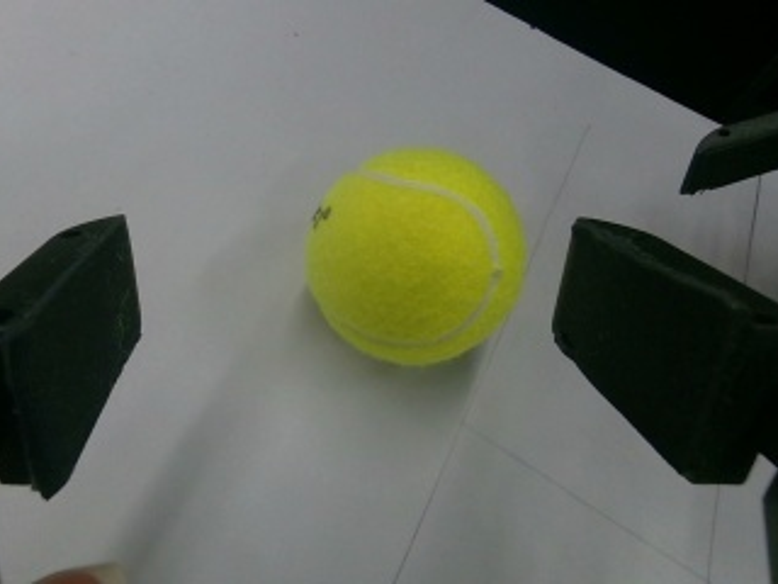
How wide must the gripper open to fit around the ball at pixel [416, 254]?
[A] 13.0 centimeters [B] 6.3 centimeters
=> B
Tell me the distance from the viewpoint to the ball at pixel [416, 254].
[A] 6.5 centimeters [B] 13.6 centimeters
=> B
